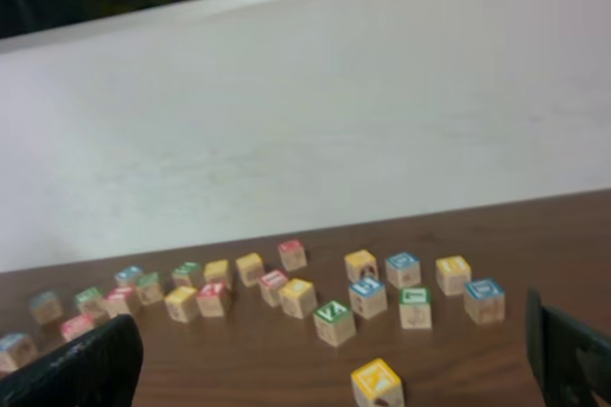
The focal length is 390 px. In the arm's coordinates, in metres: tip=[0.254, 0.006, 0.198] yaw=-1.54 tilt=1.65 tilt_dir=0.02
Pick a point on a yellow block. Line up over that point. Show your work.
Yellow block: at (374, 376)
Going straight down, the gripper lands: below the image
Error right in the image ≈ 0.006 m
Error up in the image ≈ 0.166 m
Image right, in the arm's axes = (cos(yaw), sin(yaw)) = (cos(-1.54), sin(-1.54)) = (0.031, -1.000)
Image up, in the arm's axes = (-sin(yaw), cos(yaw)) = (1.000, 0.031)
Move = error right × image right + error up × image up = 0.006 × (0.031, -1.000) + 0.166 × (1.000, 0.031) = (0.166, -0.001) m
New position = tip + move = (0.254, 0.006) + (0.166, -0.001) = (0.420, 0.005) m
Length of the move = √(0.166² + (-0.001)²) = 0.166 m
Lined up already (within 0.02 m)? 0.166 ≥ 0.02, so no
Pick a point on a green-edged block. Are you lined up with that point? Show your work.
Green-edged block: at (332, 311)
Going straight down, the gripper lands: below the image
Error right in the image ≈ -0.027 m
Error up in the image ≈ 0.257 m
Image right, in the arm's axes = (cos(yaw), sin(yaw)) = (cos(-1.54), sin(-1.54)) = (0.031, -1.000)
Image up, in the arm's axes = (-sin(yaw), cos(yaw)) = (1.000, 0.031)
Move = error right × image right + error up × image up = -0.027 × (0.031, -1.000) + 0.257 × (1.000, 0.031) = (0.256, 0.035) m
New position = tip + move = (0.254, 0.006) + (0.256, 0.035) = (0.510, 0.041) m
Length of the move = √(0.256² + 0.035²) = 0.258 m
Lined up (within 0.02 m)? 0.258 ≥ 0.02, so no
